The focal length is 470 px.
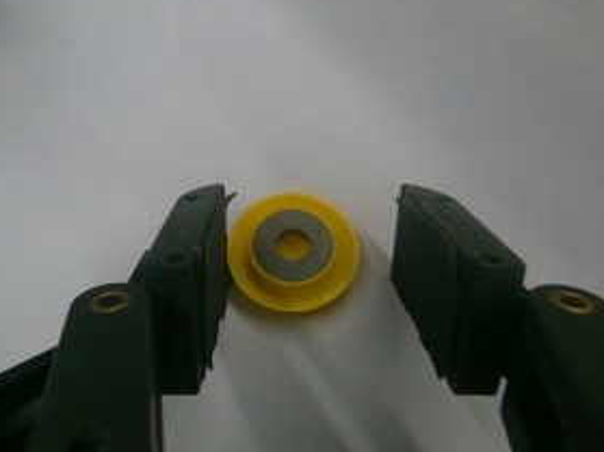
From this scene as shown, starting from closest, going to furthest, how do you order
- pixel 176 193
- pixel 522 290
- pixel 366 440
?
pixel 522 290 < pixel 366 440 < pixel 176 193

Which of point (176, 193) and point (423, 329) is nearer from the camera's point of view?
point (423, 329)

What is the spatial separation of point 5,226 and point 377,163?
0.097m

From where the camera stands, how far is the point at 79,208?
117 millimetres

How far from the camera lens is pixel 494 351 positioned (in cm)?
7.4

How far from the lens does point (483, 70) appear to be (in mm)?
143

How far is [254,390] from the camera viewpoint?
9.8 centimetres

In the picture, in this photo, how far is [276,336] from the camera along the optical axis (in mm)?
104

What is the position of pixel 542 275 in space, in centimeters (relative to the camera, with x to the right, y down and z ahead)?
(5.6, 1.1, 11.3)

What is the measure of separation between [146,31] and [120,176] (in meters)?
0.056

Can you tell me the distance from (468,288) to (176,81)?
0.105m

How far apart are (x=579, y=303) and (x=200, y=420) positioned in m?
0.071

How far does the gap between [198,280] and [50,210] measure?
0.067m

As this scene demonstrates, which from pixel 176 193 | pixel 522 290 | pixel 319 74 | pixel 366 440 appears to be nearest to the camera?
pixel 522 290

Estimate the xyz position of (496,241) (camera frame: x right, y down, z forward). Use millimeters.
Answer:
(30, 2, 75)

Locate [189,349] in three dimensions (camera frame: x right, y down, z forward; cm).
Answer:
(-1.7, 1.8, 7.0)

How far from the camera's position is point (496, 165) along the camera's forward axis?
12.7 centimetres

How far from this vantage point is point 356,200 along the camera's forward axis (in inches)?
4.75

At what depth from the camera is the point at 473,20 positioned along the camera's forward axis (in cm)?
15.3

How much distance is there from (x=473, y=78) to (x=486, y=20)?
0.027 metres

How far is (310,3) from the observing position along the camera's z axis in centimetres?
15.5

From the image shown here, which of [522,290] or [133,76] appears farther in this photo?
[133,76]

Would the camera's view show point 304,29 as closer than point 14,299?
No
